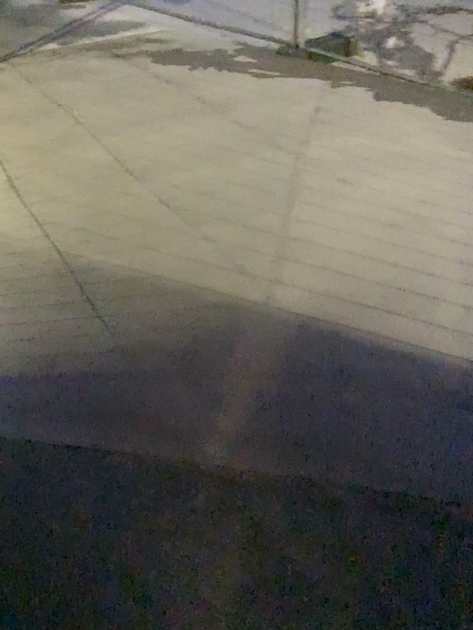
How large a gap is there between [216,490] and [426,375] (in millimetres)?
774

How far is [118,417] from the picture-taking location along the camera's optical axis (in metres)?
2.10

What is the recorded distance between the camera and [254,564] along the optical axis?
168cm

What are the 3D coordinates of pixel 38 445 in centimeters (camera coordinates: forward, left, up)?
(200, 54, -35)

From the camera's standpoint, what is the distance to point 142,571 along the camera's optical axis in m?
1.66

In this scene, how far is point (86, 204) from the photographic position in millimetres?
3471

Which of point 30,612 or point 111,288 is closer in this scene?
point 30,612

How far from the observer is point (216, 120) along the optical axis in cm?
445

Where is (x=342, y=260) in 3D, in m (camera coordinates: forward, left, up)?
(2.91, -0.41, 0.22)

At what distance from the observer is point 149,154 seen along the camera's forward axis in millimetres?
3995

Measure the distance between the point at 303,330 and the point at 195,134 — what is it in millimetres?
2130

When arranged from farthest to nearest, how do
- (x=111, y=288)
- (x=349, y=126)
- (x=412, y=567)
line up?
(x=349, y=126), (x=111, y=288), (x=412, y=567)

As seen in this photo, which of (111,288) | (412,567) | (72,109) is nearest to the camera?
(412,567)

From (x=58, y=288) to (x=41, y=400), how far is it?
71 cm

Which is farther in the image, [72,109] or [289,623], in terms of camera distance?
[72,109]

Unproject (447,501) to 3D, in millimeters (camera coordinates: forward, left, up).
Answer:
(1822, -501, -443)

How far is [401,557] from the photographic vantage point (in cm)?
169

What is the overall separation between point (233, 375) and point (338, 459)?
18.1 inches

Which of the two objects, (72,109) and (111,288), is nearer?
(111,288)

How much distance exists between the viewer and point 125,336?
2.47 metres

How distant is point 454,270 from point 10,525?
185 cm

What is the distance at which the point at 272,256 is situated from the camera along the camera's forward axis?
2.95 metres

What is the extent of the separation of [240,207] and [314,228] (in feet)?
1.30
